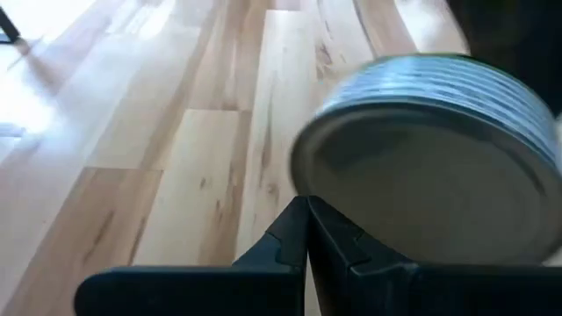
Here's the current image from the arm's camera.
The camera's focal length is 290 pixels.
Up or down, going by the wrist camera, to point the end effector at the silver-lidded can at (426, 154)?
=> up
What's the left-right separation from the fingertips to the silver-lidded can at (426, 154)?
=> 3 centimetres to the right
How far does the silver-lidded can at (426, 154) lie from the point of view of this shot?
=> 8 centimetres
